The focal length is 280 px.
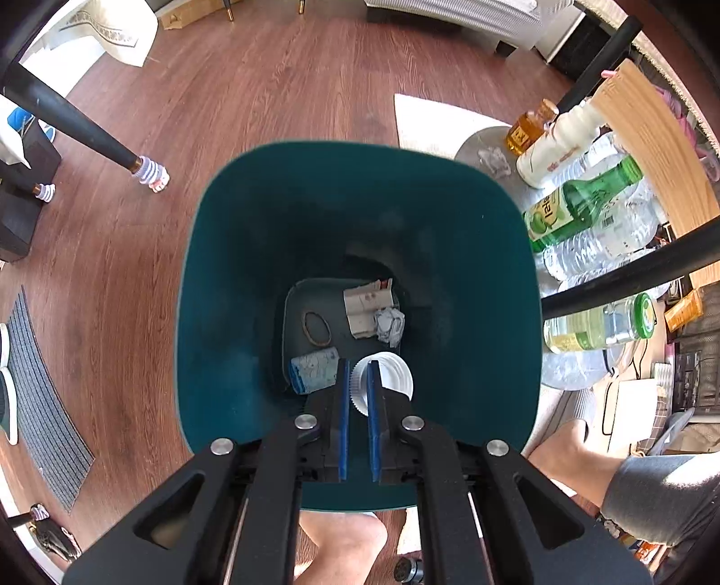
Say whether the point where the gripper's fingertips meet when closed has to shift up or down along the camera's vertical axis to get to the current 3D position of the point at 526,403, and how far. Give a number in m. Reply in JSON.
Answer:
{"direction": "down", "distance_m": 0.036}

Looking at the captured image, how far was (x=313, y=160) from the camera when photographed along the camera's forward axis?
17.2cm

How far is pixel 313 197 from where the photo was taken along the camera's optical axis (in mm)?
218

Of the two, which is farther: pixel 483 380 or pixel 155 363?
pixel 155 363

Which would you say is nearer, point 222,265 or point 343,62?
point 222,265

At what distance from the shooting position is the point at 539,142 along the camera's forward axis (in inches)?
11.76

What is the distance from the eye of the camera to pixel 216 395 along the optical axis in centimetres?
16.7

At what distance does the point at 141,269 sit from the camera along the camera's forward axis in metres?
0.40

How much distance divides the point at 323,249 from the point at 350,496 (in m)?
0.28

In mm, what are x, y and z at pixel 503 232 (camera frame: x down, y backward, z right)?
(-49, -184, 110)

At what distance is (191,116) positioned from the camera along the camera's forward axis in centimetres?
46.8

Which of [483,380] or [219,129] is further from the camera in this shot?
[219,129]

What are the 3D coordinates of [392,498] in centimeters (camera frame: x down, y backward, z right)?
(11.5, -12.8, 2.0)

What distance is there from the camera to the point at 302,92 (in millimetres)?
510

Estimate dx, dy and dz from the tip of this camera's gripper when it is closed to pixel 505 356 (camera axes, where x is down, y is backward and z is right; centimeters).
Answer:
(1.0, -5.6, 11.3)

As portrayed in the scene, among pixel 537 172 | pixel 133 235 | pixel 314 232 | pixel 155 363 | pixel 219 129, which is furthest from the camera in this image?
pixel 219 129

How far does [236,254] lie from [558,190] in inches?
13.84

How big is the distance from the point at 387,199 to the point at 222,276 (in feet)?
0.47

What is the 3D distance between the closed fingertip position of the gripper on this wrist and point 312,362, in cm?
26.6

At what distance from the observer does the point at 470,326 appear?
9.63 inches

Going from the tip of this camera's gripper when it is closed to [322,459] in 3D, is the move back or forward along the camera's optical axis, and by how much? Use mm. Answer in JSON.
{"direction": "back", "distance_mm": 62}

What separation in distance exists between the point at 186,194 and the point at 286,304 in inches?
12.07

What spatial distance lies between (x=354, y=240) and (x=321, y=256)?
2.65 inches

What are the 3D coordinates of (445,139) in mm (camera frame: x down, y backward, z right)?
(-353, -520, 196)

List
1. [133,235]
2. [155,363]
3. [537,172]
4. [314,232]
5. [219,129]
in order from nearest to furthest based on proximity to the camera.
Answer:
[314,232]
[537,172]
[155,363]
[133,235]
[219,129]

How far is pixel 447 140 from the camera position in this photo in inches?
20.49

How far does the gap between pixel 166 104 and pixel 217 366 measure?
767 mm
